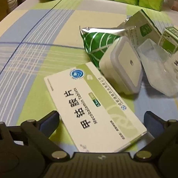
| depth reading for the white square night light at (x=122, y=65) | 172 millimeters |
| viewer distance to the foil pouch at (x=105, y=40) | 200 millimeters |
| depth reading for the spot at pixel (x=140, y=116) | 175 millimeters |
